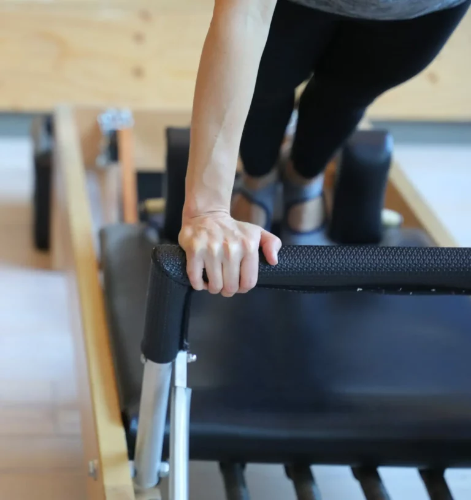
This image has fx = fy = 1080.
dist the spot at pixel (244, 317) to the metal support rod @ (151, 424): 0.4 m
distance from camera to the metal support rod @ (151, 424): 1.6 m
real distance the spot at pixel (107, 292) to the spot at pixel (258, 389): 0.4 m
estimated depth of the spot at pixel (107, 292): 2.0 m
